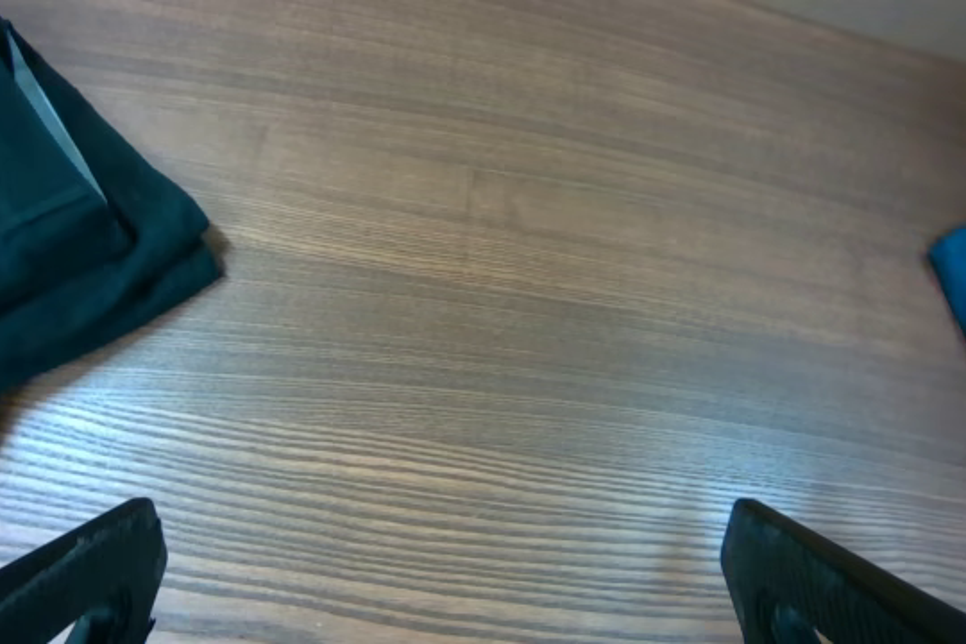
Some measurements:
Could you estimate how far the fabric at pixel (40, 247) is from the fingertips of the gripper (millimeters)? 319
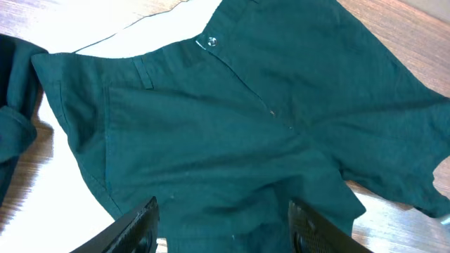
Could you estimate how far the fabric at pixel (19, 84) is from the fingertips of the gripper (millimeters)? 294
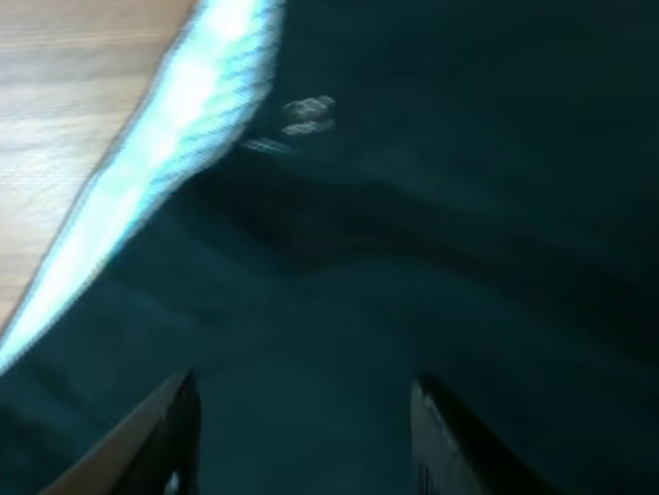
Could you estimate how far the fabric at pixel (523, 203) is from the fingertips of the gripper (millimeters)? 164
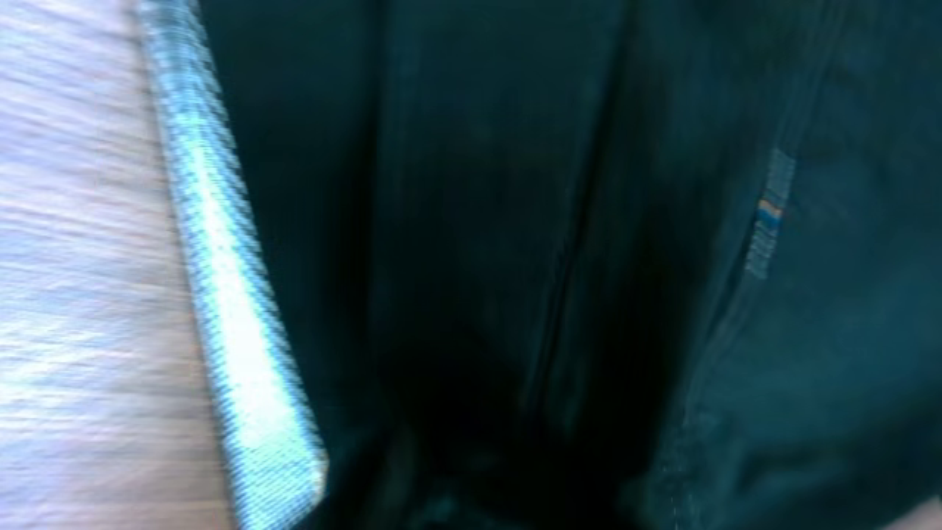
Could you estimate how far the fabric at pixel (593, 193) is from the fingertips of the gripper (millimeters)? 66
